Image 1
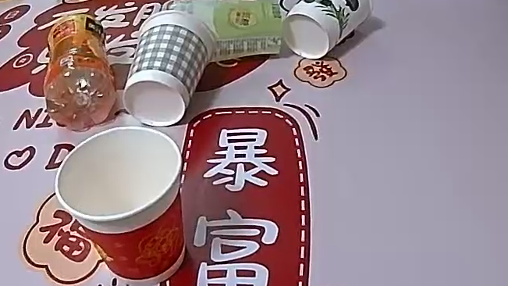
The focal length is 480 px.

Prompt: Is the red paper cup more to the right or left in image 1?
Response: Left.

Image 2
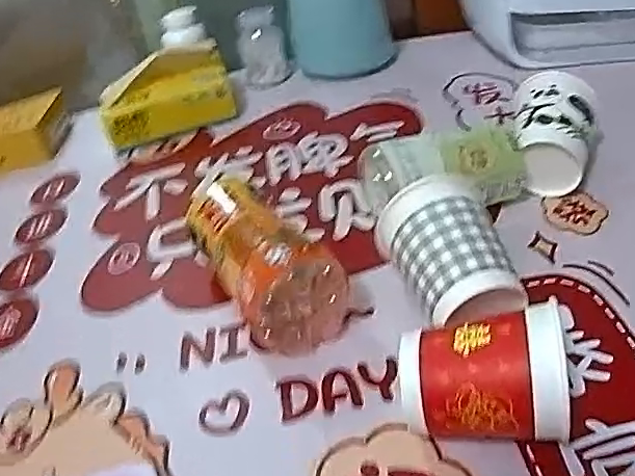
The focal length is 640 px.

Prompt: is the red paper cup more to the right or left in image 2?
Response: Right.

